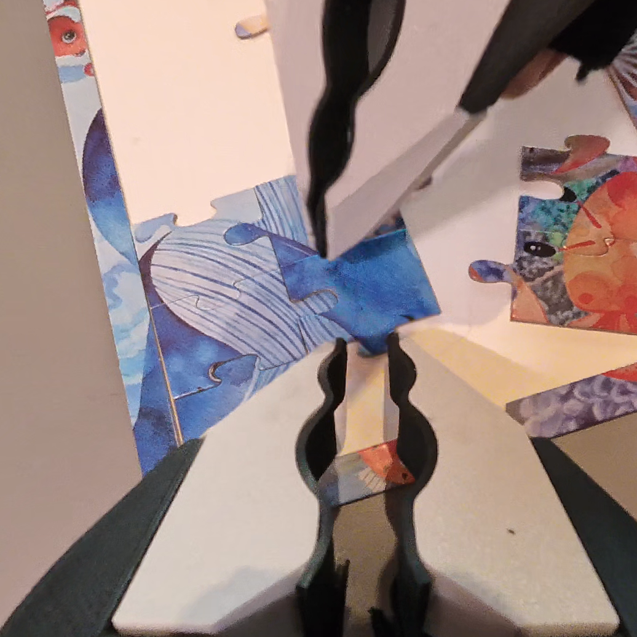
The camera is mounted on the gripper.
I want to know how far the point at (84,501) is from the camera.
160 mm.
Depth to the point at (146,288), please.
Its depth is about 185 mm.
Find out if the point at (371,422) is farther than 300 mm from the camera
No.
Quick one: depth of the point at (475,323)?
Around 165 mm.
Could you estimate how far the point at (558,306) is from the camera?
Roughly 163 mm from the viewpoint.
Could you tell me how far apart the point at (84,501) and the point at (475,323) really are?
It's about 140 mm.
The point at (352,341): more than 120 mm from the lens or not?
Yes.
